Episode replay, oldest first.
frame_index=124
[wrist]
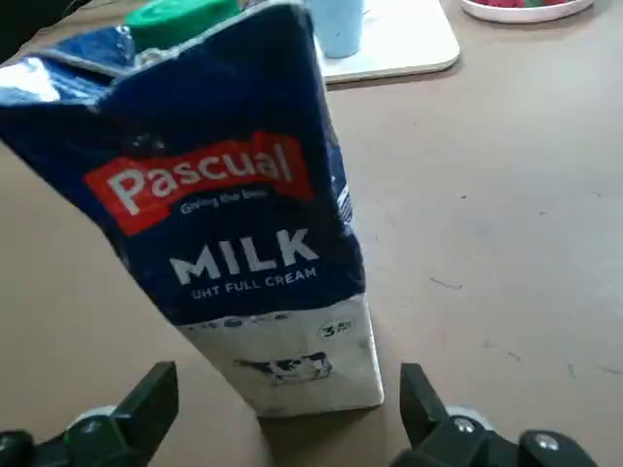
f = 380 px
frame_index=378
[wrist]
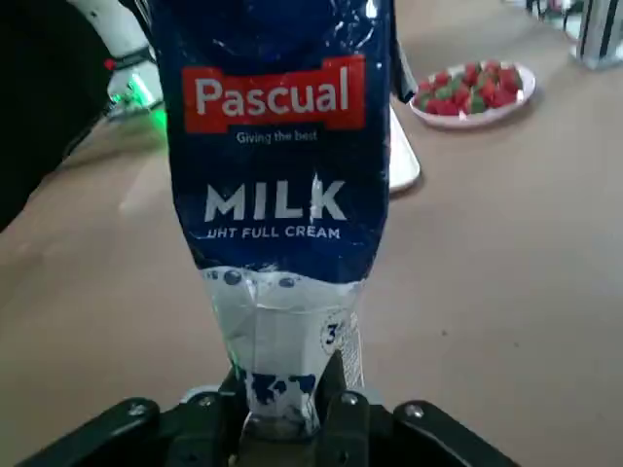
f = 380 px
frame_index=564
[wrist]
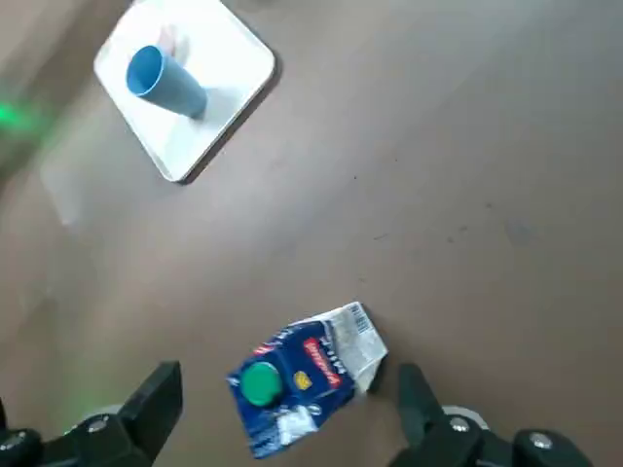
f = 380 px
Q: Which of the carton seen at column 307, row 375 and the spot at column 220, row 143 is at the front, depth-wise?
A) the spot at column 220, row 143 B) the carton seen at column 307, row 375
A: B)
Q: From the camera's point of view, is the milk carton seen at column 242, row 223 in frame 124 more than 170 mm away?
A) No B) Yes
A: A)
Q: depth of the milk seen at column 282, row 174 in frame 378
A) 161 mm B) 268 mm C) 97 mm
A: C)
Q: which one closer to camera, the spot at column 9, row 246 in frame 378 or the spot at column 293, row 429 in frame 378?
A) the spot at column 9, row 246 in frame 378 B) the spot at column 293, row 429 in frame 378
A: B)
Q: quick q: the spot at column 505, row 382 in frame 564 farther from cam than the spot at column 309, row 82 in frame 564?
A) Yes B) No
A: B)
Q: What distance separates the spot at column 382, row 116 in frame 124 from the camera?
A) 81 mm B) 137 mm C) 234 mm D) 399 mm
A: D)
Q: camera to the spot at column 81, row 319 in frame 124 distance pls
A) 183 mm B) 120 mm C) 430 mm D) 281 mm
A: D)
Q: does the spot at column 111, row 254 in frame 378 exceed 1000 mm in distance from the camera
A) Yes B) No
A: B)
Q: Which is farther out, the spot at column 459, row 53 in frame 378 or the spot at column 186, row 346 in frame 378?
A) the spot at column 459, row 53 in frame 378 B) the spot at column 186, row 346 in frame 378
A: A)
